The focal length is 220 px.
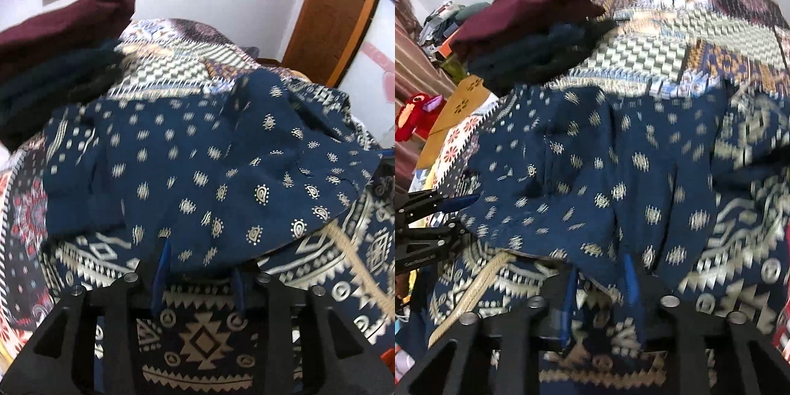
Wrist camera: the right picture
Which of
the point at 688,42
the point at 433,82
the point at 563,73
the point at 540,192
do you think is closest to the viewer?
the point at 540,192

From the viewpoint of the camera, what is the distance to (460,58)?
1.001 ft

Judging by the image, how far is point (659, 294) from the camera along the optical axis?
0.08m

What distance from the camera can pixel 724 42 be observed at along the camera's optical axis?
291 mm

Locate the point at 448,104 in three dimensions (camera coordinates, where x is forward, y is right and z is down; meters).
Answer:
(0.773, -0.638, -0.414)

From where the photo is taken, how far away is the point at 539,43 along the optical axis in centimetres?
30.1

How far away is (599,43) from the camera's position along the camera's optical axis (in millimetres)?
342

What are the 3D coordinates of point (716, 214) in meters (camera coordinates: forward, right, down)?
(0.136, 0.084, 0.011)

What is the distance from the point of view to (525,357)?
49 millimetres

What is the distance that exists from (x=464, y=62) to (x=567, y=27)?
0.692 feet

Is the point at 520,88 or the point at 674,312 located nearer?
the point at 674,312

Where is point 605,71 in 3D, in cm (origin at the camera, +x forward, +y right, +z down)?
(31.4, 1.9, -19.9)

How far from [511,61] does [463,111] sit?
48.2 centimetres

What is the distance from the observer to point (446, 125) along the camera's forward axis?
691 mm

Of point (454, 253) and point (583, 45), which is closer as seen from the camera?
point (454, 253)

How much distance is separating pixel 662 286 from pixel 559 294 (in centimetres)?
4.2

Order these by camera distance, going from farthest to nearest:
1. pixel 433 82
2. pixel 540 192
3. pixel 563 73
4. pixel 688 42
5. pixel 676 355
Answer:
pixel 433 82 → pixel 563 73 → pixel 688 42 → pixel 540 192 → pixel 676 355

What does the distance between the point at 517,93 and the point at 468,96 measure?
579mm

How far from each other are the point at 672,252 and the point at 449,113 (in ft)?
3.09

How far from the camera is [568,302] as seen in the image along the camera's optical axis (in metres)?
0.08

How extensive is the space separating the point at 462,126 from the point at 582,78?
0.28m

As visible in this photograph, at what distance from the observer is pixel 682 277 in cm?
12.2

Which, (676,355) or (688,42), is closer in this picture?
(676,355)
